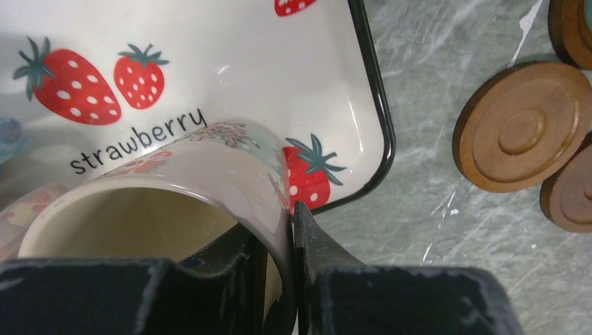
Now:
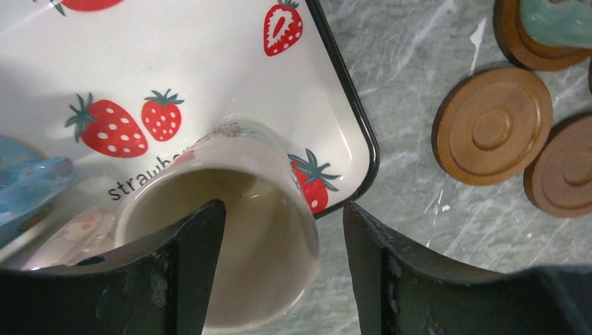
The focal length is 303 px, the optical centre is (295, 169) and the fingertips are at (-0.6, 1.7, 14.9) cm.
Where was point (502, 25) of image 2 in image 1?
[562, 10]
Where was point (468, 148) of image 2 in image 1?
[491, 150]
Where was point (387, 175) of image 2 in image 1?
[397, 171]
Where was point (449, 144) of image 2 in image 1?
[473, 144]
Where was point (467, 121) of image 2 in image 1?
[497, 120]
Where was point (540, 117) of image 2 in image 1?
[577, 123]
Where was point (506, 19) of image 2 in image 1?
[568, 4]
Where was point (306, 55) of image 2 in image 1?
[324, 20]
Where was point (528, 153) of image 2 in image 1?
[554, 161]
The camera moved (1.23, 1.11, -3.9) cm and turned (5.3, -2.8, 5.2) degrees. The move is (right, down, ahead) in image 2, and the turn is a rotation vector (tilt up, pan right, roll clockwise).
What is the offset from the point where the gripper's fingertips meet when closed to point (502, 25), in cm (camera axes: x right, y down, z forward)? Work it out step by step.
In image 1: (562, 10)
Lens distortion: small
Corrected for the turn = (562, 10) rotated by (-5.3, 2.8, -5.2) degrees = (561, 15)
Disparity in x = 561 - 502 = 59 px
Pixels from centre = 561 - 295 = 266 px
Depth = (focal length * move right - pixels from centre * move ahead) / disparity = (303 * 1.23 - 266 * (-3.9)) / 59 = (372.69 - (-1037.4)) / 59 = 1410.09 / 59 = 23.9 cm
Right of the camera ≈ 16.7 cm
Down from the camera ≈ -11.5 cm
From the fingertips = (right, down, depth) - fingertips = (16.7, -11.5, 23.9) - (-0.6, 1.7, 14.9) = (17.3, -13.2, 9.0) cm
Between the fingers? no
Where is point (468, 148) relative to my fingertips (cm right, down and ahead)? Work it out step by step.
In image 1: (491, 150)
Lens distortion: small
Corrected for the turn = (491, 150) rotated by (-5.3, 2.8, -5.2) degrees = (510, 159)
Disparity in x = 510 - 468 = 42 px
Pixels from centre = 510 - 295 = 215 px
Depth = (focal length * move right - pixels from centre * move ahead) / disparity = (303 * 1.23 - 215 * (-3.9)) / 42 = (372.69 - (-838.5)) / 42 = 1211.19 / 42 = 28.8 cm
Right of the camera ≈ 16.6 cm
Down from the camera ≈ -2.0 cm
From the fingertips = (right, down, depth) - fingertips = (16.6, -2.0, 28.8) - (-0.6, 1.7, 14.9) = (17.2, -3.7, 13.9) cm
Between the fingers? no
